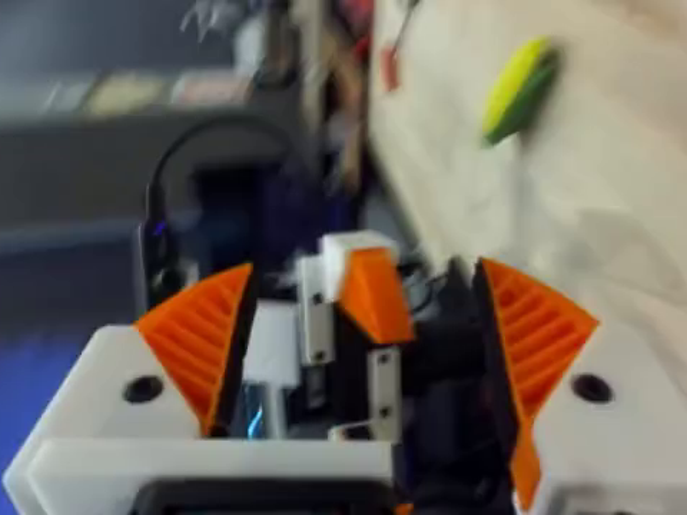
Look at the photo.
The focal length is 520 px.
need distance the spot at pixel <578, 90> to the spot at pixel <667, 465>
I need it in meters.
0.291 meters
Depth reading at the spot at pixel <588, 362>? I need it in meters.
Its depth is about 0.153 meters.
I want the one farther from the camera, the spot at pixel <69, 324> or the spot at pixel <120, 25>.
The spot at pixel <120, 25> is further.
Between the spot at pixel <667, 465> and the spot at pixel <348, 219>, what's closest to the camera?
It looks like the spot at pixel <667, 465> is nearer.
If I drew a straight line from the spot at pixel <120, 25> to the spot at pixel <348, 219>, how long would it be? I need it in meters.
Somewhere around 3.311 meters.
